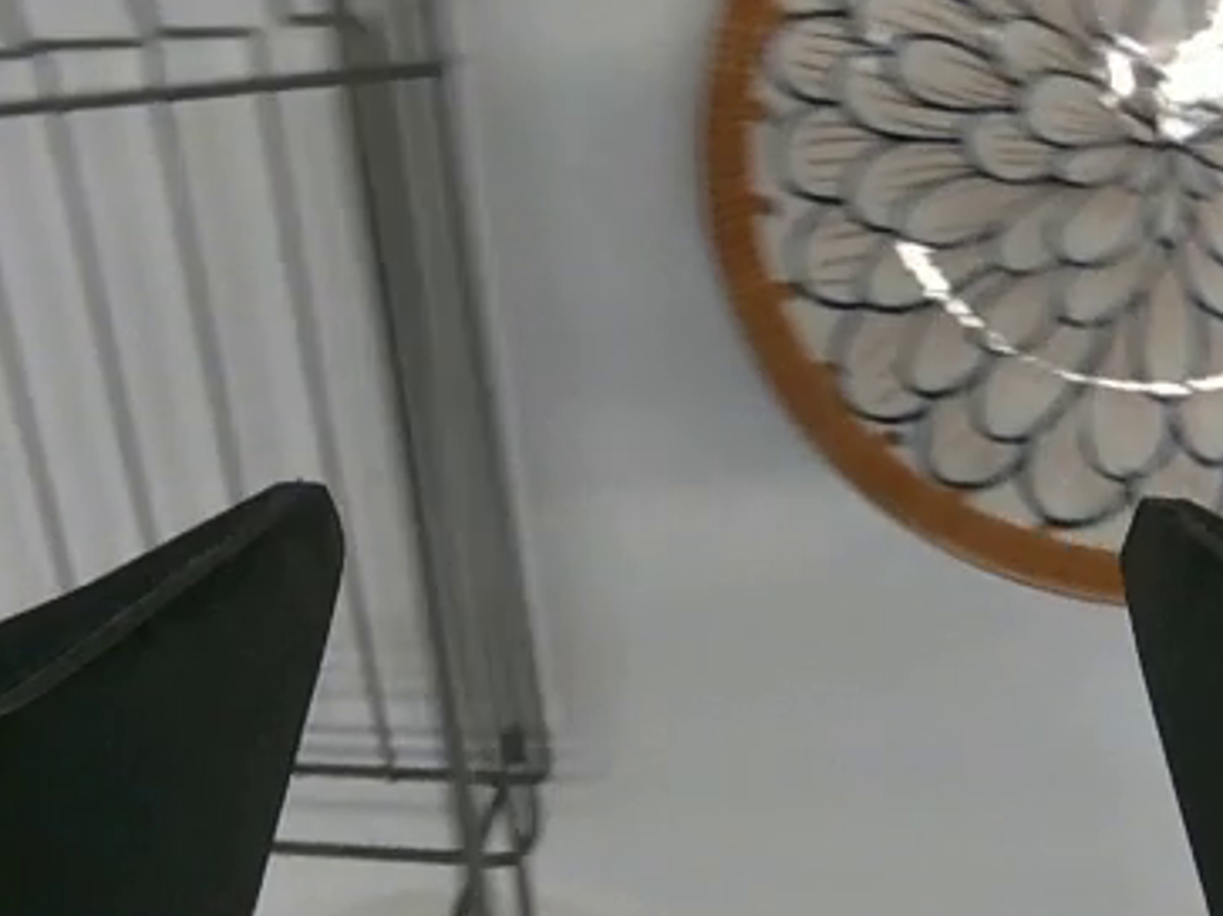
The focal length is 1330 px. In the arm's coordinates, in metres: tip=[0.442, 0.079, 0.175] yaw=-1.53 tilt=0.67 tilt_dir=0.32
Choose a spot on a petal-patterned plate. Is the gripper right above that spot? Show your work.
Petal-patterned plate: pixel (1217, 95)
Spot straight below the gripper: (889, 265)
Gap right in the image ≈ 0.074 m
Gap up in the image ≈ 0.041 m
Image right, in the arm's axes = (cos(yaw), sin(yaw)) = (cos(-1.53), sin(-1.53)) = (0.041, -0.999)
Image up, in the arm's axes = (-sin(yaw), cos(yaw)) = (0.999, 0.041)
Move = gap right × image right + gap up × image up = 0.074 × (0.041, -0.999) + 0.041 × (0.999, 0.041) = (0.044, -0.072) m
Target = tip + move = (0.442, 0.079) + (0.044, -0.072) = (0.486, 0.007) m
Length of the move = √(0.044² + (-0.072)²) = 0.084 m
Lined up (within 0.02 m)? 0.084 ≥ 0.02, so no
